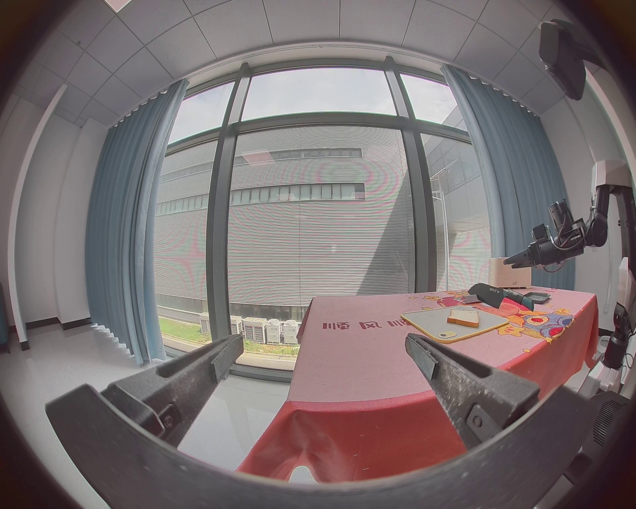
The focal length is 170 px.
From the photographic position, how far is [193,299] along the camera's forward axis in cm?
122.3

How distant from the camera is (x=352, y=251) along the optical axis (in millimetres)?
1181

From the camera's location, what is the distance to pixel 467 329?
30.1cm

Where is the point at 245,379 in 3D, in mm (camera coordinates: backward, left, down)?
(-1142, 583, 986)

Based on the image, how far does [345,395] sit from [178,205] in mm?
1732

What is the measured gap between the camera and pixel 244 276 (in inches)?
48.08

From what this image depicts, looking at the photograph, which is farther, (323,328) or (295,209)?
(295,209)

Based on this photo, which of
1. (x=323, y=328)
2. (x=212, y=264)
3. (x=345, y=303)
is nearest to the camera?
(x=323, y=328)

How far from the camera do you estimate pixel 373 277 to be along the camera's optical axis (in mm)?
1181

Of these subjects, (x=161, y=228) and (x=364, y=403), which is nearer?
(x=364, y=403)

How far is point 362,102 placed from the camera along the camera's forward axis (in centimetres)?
115.0

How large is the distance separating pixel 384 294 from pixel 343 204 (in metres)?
0.695

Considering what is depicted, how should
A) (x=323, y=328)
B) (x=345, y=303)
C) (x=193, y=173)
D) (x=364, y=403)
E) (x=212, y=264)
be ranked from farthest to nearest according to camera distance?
1. (x=193, y=173)
2. (x=212, y=264)
3. (x=345, y=303)
4. (x=323, y=328)
5. (x=364, y=403)

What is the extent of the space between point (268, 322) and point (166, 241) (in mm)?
1157

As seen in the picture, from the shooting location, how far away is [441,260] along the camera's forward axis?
112.8 centimetres

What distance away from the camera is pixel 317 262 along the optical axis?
119.6 cm

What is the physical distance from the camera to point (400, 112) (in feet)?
3.632

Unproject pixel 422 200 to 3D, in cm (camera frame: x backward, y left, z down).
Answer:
(-101.4, -68.4, -36.9)

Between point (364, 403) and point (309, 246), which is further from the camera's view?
point (309, 246)

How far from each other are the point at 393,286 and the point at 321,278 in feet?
1.700

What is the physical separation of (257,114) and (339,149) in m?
0.784

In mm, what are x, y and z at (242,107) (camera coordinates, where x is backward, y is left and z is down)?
(-1150, 664, -1296)

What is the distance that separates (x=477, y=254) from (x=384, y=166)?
3.418 ft
